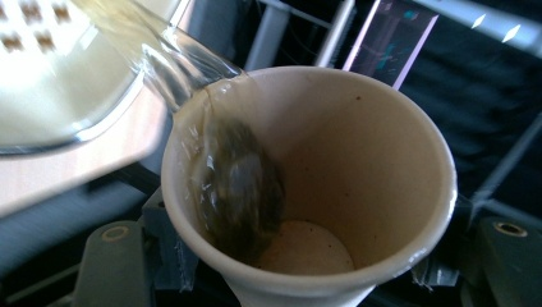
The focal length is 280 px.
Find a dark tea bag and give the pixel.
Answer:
(239,186)

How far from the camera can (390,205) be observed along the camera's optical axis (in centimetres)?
8.4

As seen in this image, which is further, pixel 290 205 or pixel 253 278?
pixel 290 205

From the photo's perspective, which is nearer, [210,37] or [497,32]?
[497,32]

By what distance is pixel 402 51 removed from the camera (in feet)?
5.239

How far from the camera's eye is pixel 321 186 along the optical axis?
11.7 centimetres

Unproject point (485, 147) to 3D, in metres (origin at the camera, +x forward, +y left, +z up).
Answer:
(1.646, -1.282, 0.033)

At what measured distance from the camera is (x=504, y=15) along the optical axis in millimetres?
1360

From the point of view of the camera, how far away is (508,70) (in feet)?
4.776

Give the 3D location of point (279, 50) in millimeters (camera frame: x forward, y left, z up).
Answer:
(1877, -60, 695)

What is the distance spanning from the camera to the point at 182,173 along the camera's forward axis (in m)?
0.072

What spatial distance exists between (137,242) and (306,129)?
0.062 metres

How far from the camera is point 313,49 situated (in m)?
1.797

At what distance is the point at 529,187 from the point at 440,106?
713 mm

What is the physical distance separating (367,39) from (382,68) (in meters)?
0.198

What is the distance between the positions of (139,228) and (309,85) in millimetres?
63

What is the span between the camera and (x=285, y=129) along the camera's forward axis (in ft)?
0.321

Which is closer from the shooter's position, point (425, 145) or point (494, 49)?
point (425, 145)
